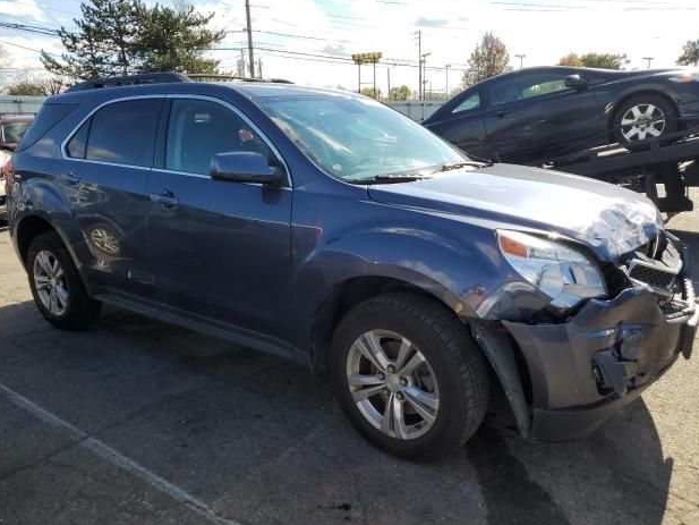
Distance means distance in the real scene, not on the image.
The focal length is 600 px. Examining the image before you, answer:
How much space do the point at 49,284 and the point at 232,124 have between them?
8.09 ft

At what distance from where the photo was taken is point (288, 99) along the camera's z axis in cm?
362

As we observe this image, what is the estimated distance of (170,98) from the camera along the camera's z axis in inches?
150

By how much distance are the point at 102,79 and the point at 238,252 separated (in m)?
2.41

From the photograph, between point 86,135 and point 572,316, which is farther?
point 86,135

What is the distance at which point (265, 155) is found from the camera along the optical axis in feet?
10.6

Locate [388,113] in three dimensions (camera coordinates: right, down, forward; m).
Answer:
(0.27, -1.02, 4.16)

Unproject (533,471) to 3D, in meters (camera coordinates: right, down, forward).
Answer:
(0.85, 0.97, 2.79)

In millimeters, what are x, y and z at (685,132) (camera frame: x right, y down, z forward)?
(3665, -1419, 6555)

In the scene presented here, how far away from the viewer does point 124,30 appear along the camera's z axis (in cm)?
3620

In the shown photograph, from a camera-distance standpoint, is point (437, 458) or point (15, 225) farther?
point (15, 225)

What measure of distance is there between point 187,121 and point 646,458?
3.12 metres

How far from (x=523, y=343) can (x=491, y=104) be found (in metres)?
6.14

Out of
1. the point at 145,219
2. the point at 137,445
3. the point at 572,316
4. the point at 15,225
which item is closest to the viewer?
the point at 572,316

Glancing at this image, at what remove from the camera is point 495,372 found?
8.39 ft

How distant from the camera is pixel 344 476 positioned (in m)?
2.78

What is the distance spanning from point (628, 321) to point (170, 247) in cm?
255

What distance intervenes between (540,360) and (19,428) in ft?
9.07

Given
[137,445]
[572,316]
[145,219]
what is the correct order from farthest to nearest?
1. [145,219]
2. [137,445]
3. [572,316]

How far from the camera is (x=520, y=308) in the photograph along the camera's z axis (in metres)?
2.43

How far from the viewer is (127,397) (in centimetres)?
363

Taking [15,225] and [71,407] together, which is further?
[15,225]

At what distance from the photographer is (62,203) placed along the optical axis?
4407mm
